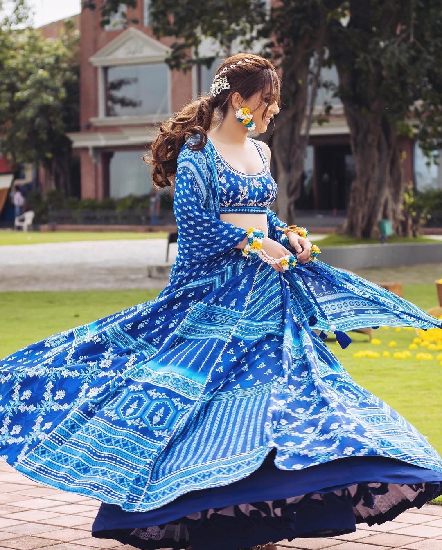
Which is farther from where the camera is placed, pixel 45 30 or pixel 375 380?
pixel 45 30

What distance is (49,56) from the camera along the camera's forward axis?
4103cm

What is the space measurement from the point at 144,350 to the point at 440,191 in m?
30.5

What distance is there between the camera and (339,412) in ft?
10.1

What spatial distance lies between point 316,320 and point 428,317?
445mm

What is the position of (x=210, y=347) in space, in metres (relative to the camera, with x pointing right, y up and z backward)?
(-0.04, -0.27, -3.42)

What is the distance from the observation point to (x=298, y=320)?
3586 millimetres

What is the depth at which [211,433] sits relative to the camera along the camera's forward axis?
314 cm

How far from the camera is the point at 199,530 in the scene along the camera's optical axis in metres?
3.16

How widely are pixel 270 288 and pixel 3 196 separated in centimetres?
4227

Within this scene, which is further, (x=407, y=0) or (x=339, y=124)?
(x=339, y=124)

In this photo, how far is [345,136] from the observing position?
3559 centimetres

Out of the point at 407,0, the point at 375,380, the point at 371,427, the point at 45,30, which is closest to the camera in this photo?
the point at 371,427

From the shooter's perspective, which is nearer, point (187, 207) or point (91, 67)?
point (187, 207)

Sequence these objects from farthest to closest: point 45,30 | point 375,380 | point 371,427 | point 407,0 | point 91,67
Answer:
point 45,30 > point 91,67 > point 407,0 > point 375,380 > point 371,427

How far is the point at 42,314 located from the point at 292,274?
7631mm

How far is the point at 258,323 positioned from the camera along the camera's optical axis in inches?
138

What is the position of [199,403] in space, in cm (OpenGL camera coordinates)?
(-8, -45, -321)

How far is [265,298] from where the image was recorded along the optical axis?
141 inches

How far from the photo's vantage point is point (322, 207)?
121 feet

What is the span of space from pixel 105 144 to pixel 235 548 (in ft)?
124

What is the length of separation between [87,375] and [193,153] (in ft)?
3.21

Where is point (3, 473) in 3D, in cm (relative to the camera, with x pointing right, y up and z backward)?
(-116, -106, -488)
